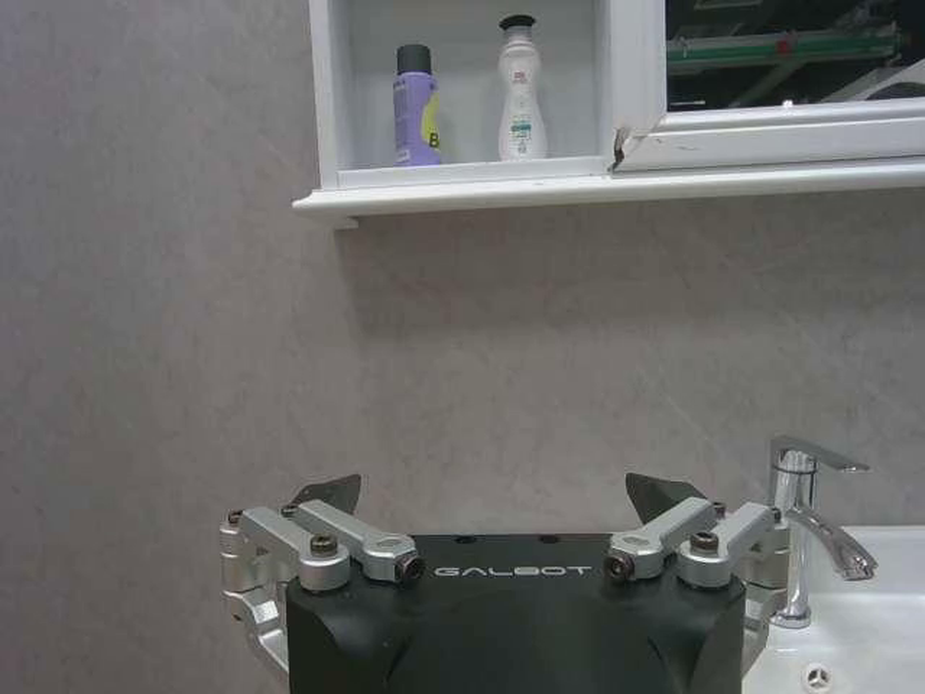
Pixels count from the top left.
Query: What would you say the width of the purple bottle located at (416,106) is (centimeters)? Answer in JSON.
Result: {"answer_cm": 3.7}
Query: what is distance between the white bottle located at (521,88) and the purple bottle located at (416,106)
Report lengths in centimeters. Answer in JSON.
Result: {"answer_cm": 10.4}
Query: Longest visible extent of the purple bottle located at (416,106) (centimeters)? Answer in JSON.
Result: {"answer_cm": 11.4}
